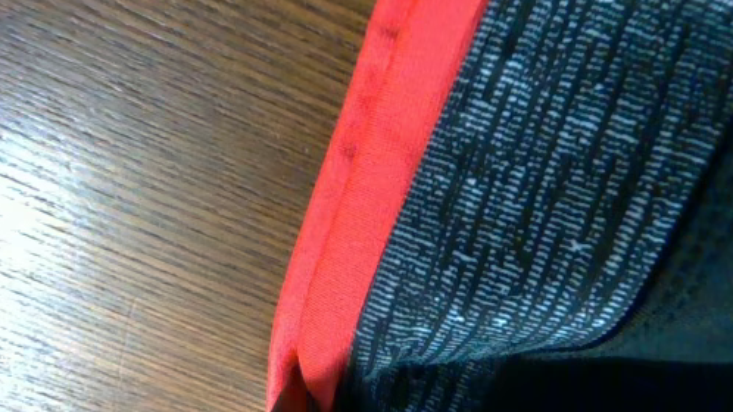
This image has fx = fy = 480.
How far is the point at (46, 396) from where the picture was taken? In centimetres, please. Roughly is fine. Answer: 10 cm
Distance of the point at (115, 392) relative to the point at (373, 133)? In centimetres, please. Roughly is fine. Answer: 8 cm
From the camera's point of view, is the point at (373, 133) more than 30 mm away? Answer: yep
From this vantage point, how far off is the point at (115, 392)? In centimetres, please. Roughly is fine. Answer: 10 cm
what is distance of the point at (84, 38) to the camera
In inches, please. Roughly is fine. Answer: 3 in
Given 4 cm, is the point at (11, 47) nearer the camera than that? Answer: nope
